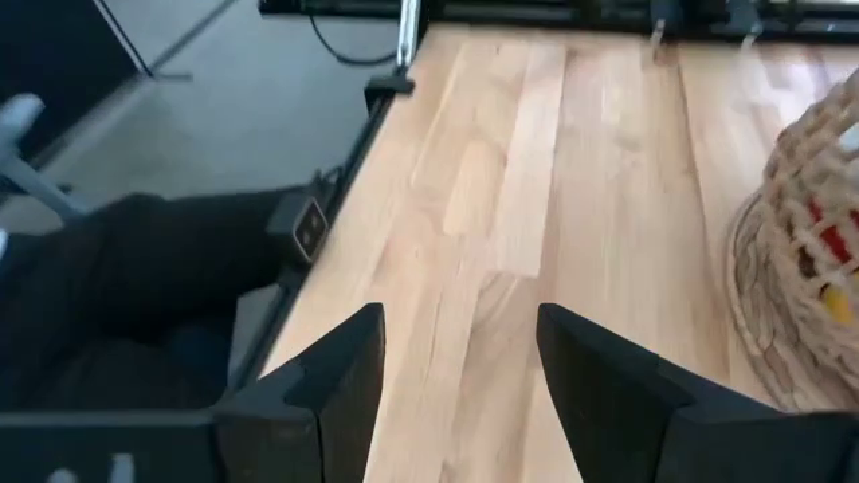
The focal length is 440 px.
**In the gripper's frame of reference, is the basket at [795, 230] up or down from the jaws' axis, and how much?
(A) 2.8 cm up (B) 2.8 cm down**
(B) 2.8 cm down

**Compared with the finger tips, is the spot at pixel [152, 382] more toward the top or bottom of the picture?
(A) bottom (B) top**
(A) bottom

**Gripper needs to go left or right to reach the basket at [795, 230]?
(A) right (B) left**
(A) right

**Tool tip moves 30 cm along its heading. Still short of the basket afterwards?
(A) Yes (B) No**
(B) No

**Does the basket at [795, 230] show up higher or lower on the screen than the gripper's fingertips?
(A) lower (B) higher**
(B) higher

